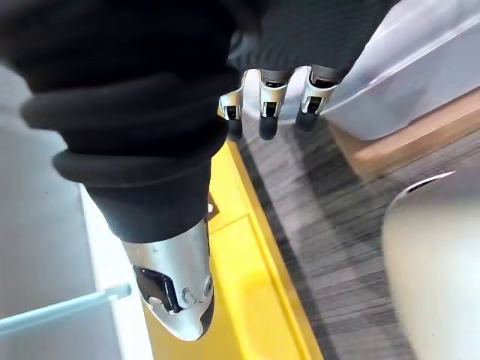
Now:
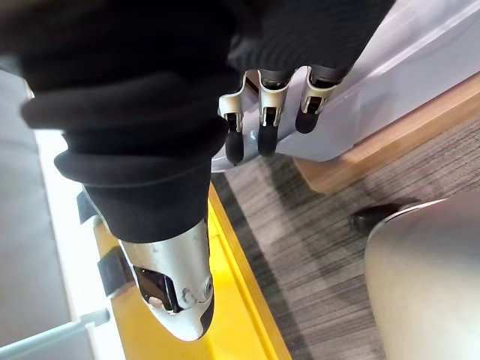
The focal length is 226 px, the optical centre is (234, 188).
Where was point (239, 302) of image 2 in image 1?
[268, 283]
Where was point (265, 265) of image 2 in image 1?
[290, 252]
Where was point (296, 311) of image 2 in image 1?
[319, 299]
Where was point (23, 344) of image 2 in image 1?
[50, 310]
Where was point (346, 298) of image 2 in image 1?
[377, 290]
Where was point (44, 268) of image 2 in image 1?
[72, 240]
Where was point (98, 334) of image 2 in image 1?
[120, 306]
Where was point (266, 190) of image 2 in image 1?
[297, 174]
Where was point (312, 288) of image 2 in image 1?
[339, 277]
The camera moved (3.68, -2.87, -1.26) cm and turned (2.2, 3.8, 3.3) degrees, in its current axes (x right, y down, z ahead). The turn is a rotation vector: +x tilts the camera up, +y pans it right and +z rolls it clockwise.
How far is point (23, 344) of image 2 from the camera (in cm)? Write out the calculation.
Same point in image 1: (50, 310)
Lens distortion: too large to triangulate
Depth by eye: about 68.5 cm
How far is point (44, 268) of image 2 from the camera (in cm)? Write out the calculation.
Same point in image 1: (72, 240)
Lens distortion: small
Corrected for the turn = (72, 240) rotated by (-2.2, -3.8, -3.3) degrees = (50, 263)
Disparity in x = 50 - 44 = 6 px, too small to triangulate
Depth by eye: about 84.5 cm
